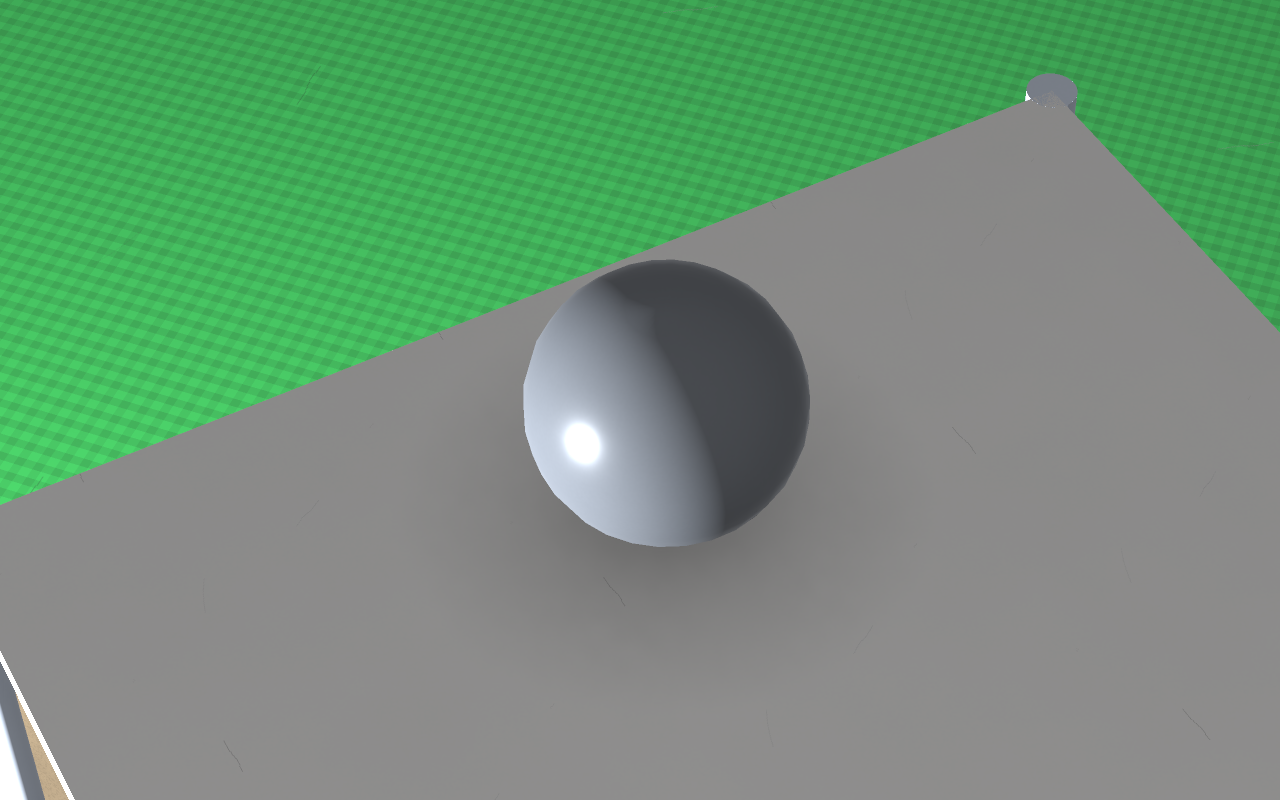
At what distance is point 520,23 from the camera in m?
1.665

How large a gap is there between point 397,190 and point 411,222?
0.083 ft

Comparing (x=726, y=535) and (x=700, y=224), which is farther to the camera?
(x=700, y=224)

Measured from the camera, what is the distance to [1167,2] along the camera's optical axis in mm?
1670

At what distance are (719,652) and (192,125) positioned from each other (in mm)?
976

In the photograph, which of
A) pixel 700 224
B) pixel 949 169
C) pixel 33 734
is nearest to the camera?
pixel 949 169

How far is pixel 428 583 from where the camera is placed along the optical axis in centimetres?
70.9

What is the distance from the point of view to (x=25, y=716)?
4.021 feet

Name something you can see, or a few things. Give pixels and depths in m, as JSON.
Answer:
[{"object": "ball", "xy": [666, 403], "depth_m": 0.667}]

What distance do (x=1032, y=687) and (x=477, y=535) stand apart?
0.136 meters

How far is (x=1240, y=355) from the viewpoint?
2.475 ft

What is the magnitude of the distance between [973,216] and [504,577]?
0.168 metres

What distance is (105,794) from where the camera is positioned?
670mm

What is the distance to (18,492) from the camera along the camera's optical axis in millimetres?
1443

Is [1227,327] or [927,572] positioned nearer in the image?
[927,572]

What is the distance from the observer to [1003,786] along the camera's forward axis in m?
0.669

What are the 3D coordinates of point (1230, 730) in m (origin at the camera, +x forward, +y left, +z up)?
(0.678, -0.133, -0.074)

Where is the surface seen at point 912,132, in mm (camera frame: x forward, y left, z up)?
(1603, -145, 142)
